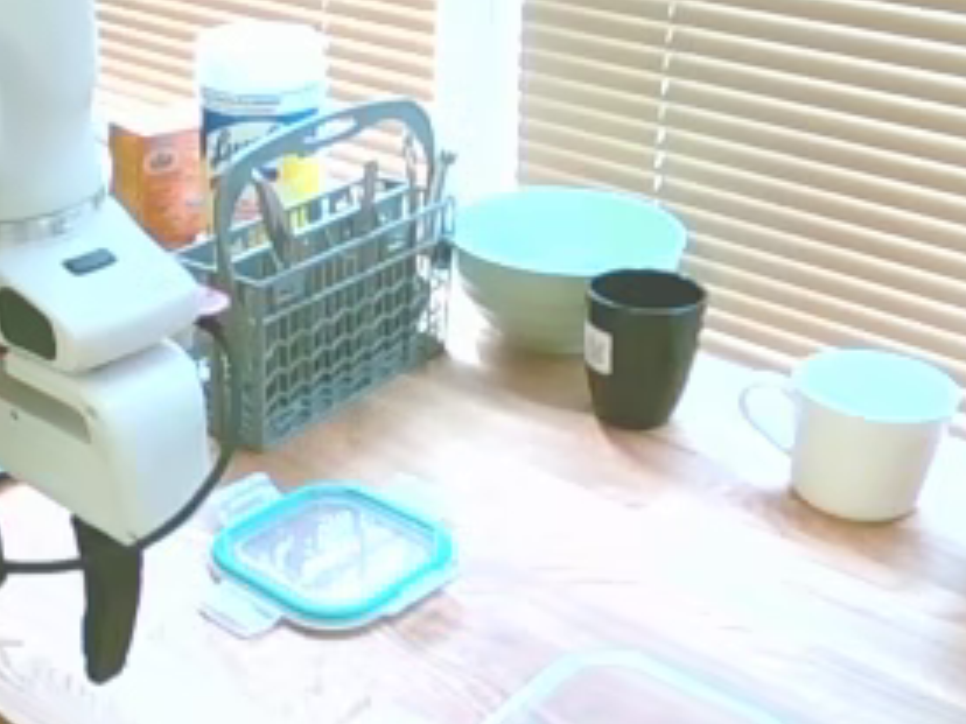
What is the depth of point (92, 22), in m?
0.503
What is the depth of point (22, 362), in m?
0.527
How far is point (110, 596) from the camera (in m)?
0.599
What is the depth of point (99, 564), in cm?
58.1
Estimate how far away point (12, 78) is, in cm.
48.0
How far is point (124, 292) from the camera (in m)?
0.512
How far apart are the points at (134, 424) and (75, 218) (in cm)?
8.3
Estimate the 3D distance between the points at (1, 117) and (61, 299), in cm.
6.8
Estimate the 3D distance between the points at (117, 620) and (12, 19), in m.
0.263
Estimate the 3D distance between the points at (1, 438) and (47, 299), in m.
0.101
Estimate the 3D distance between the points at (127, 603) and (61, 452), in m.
0.090
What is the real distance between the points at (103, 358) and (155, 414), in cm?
3.2
